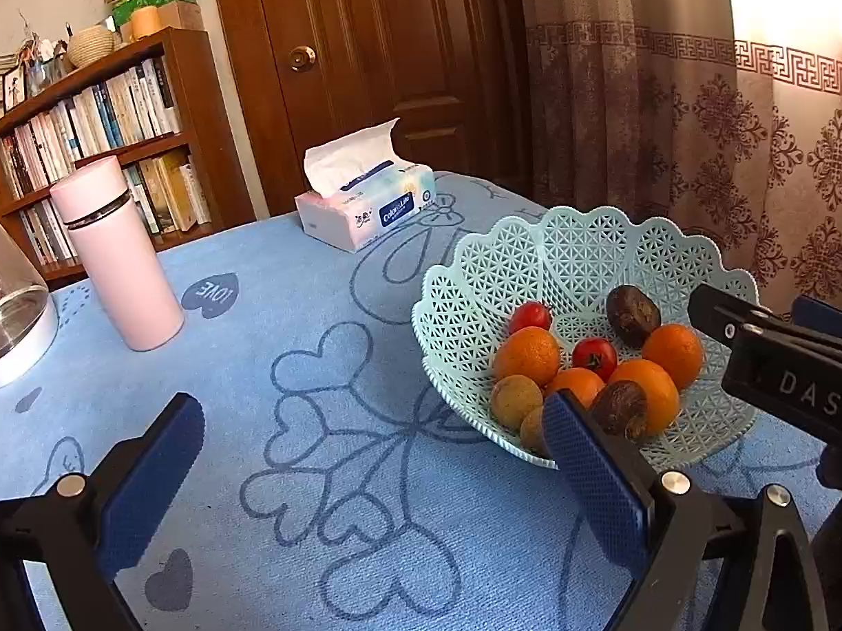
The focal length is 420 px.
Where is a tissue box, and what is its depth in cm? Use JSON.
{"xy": [363, 206], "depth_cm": 40.4}
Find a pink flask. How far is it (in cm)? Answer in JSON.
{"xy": [119, 254], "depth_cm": 29.4}
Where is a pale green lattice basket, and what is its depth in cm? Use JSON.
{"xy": [584, 240], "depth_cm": 28.8}
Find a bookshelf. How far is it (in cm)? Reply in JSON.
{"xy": [102, 144], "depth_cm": 96.1}
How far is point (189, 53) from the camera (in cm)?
86.7
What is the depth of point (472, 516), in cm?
17.3
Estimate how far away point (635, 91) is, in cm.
63.1
